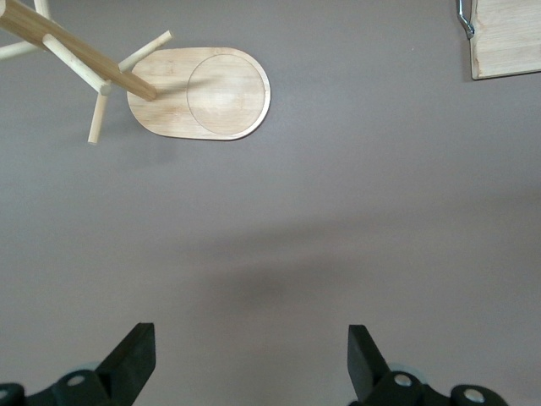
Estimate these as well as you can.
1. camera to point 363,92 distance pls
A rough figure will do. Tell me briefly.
About 50 cm.
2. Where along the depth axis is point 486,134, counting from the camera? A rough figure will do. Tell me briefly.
Roughly 51 cm.
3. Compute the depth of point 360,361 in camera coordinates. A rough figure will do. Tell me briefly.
Approximately 13 cm.
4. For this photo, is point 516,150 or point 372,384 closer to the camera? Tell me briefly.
Point 372,384, I think.
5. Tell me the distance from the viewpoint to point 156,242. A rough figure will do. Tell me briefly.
The camera is 54 cm from point 156,242.
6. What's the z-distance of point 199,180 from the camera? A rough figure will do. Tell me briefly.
Approximately 52 cm.
